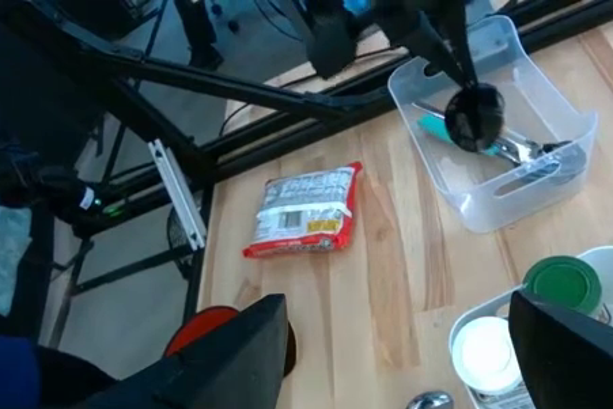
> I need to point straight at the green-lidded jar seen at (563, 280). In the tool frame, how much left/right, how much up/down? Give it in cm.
right: 11, down: 6
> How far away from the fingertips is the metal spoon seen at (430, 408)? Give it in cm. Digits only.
28
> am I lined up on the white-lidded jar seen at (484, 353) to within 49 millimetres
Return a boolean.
false
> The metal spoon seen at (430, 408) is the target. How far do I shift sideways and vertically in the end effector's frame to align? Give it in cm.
right: 4, down: 20
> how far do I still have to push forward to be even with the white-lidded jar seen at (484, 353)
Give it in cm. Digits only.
12
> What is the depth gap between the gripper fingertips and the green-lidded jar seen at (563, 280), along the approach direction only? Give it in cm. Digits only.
14
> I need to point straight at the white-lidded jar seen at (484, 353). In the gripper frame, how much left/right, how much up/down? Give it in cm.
right: 6, down: 10
